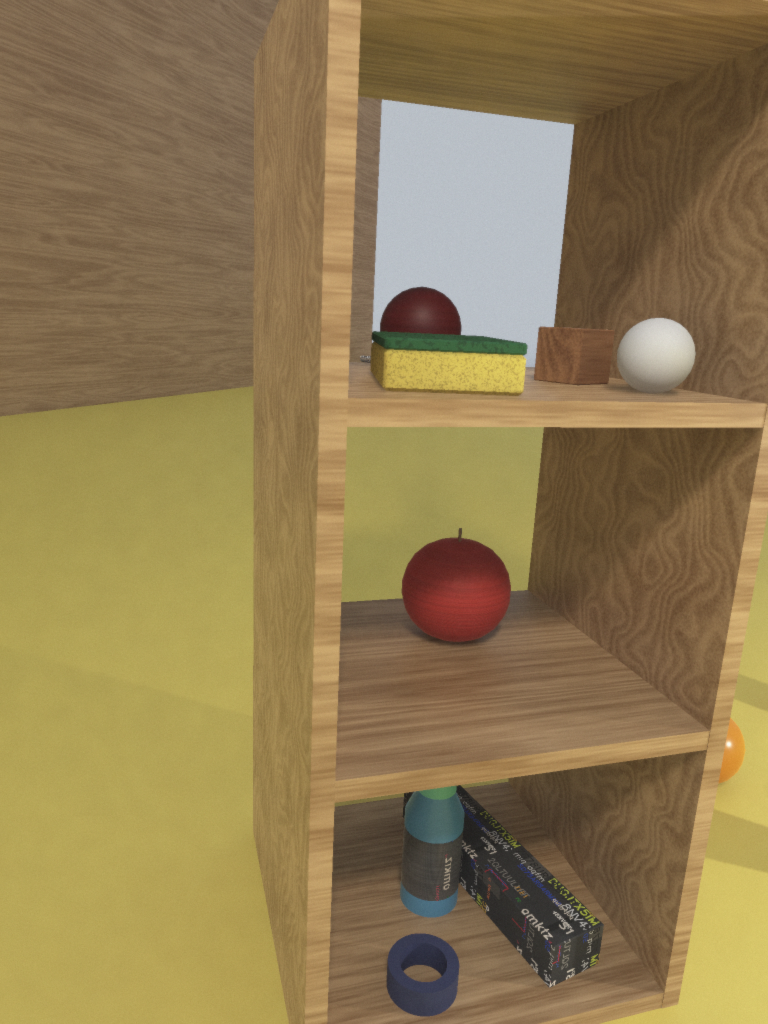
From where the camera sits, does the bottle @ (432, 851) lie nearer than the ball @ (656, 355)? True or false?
false
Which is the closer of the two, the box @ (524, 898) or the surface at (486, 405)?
the surface at (486, 405)
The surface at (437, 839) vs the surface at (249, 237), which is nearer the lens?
the surface at (437, 839)
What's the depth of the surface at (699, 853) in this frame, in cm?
49.0 centimetres
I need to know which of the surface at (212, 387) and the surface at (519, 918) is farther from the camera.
the surface at (212, 387)
